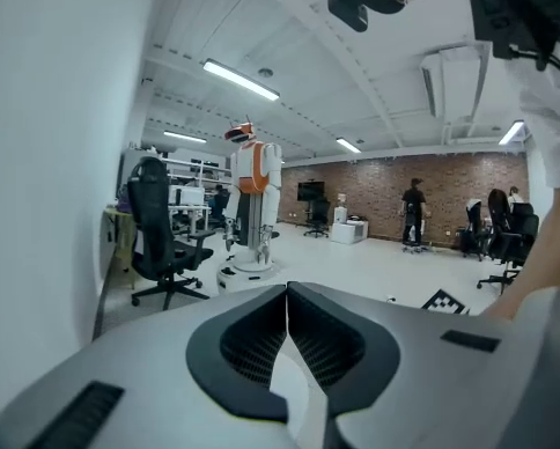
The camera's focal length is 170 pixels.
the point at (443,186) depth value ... 3.29 m
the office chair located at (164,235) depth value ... 1.03 m
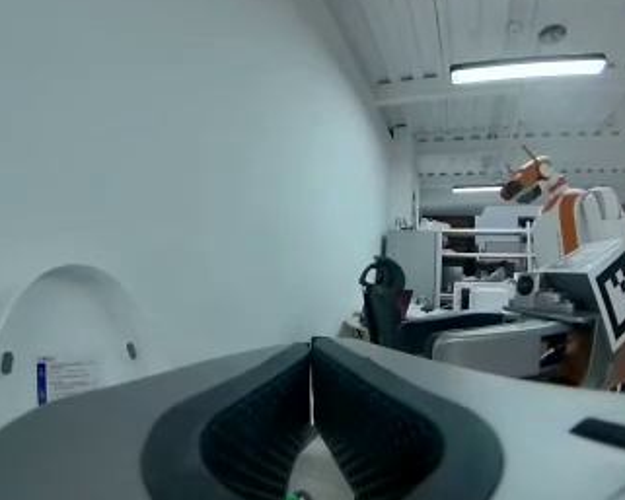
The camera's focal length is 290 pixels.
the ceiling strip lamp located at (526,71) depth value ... 1.51 m
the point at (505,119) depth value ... 2.92 m
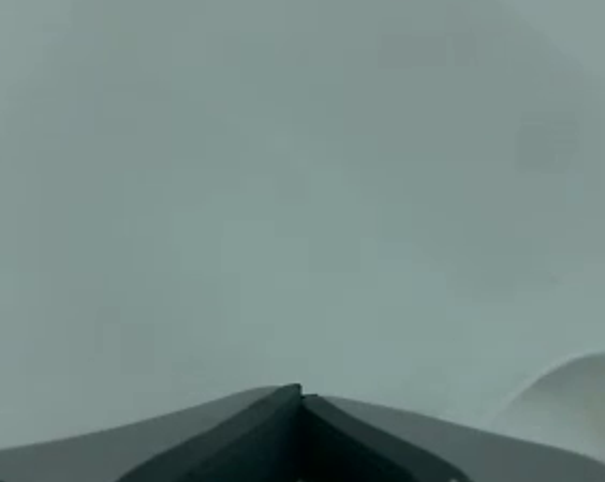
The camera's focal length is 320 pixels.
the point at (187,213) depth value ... 0.24 m
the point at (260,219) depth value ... 0.24 m
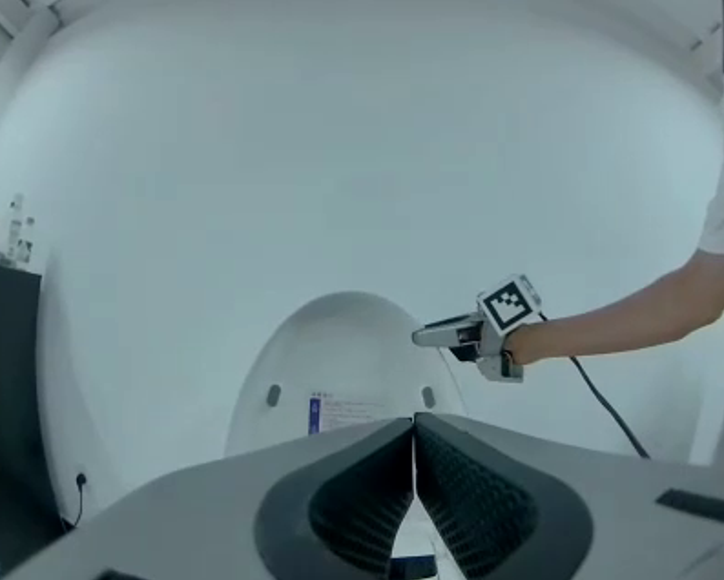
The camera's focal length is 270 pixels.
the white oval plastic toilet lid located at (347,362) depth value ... 0.56 m
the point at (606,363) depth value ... 0.58 m
